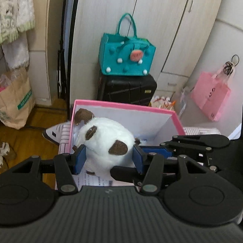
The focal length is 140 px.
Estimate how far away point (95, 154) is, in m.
0.144
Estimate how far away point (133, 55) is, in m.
0.672
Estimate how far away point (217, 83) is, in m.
0.750
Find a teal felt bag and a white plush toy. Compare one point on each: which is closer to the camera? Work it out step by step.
Teal felt bag: at (126, 56), depth ≈ 69.6 cm
White plush toy: at (105, 144), depth ≈ 14.3 cm
Depths: 14.3 < 69.6
Closer: white plush toy
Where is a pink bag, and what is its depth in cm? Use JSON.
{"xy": [211, 97], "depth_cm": 80.2}
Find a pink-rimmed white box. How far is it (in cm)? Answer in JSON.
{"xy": [122, 107], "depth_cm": 25.5}
